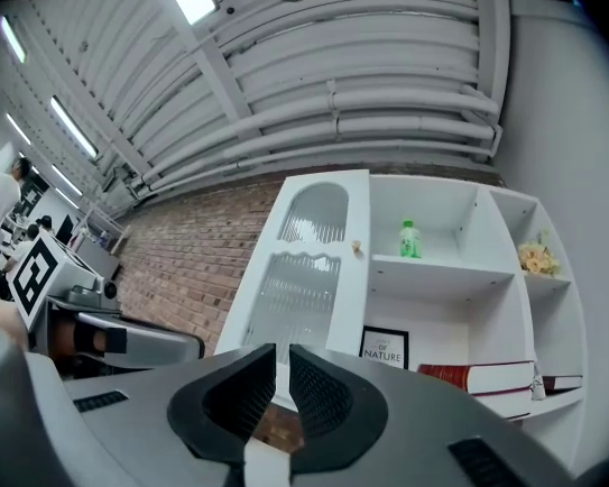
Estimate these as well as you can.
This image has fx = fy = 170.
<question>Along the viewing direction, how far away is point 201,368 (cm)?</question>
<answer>The depth is 5.5 cm.</answer>
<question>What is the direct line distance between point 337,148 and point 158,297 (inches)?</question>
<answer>Roughly 61.2 in in a straight line.</answer>
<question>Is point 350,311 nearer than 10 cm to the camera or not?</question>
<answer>no</answer>
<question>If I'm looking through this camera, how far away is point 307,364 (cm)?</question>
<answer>7.6 cm from the camera.</answer>
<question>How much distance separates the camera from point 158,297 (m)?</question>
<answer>It's 0.856 m away.</answer>
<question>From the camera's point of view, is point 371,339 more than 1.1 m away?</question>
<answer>no</answer>
